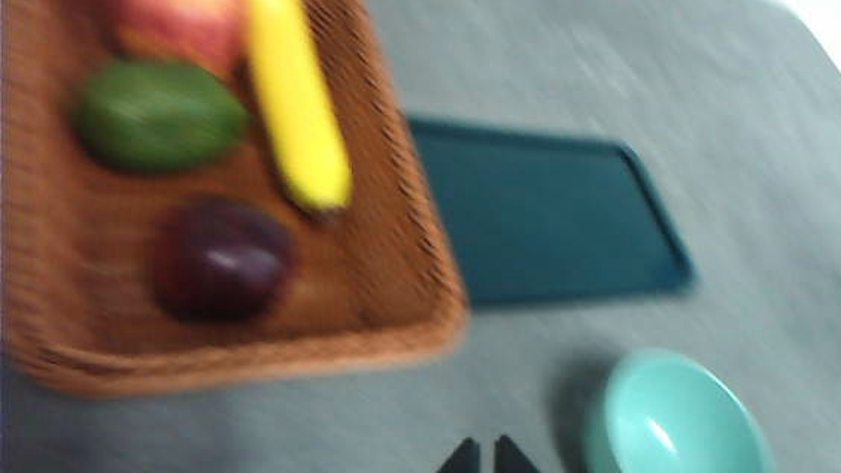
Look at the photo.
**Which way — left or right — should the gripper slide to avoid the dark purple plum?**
Right

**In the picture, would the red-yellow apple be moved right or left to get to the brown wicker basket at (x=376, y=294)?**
Right

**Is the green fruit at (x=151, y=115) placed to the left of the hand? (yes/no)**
Yes

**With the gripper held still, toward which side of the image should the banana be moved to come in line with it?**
Right

